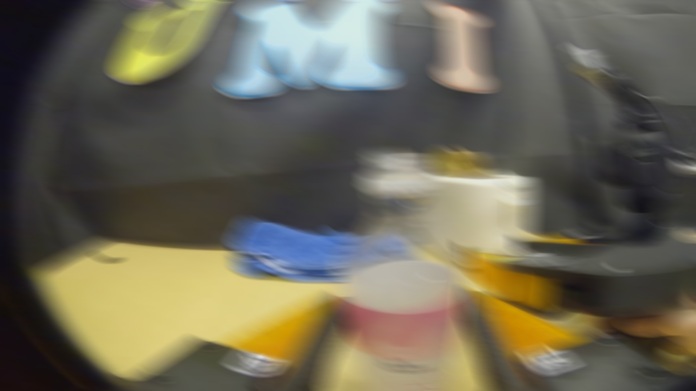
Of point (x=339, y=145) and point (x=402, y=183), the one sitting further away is point (x=339, y=145).
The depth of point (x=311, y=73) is 46.3 centimeters.
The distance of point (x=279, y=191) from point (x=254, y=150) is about 10.3 centimeters.
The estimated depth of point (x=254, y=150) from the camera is 48.3 centimeters.
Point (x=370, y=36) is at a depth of 46.0 centimeters.
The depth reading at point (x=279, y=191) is 49.6 centimeters.
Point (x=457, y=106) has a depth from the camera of 49.4 centimeters.
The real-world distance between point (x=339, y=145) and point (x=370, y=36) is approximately 28.7 centimeters.
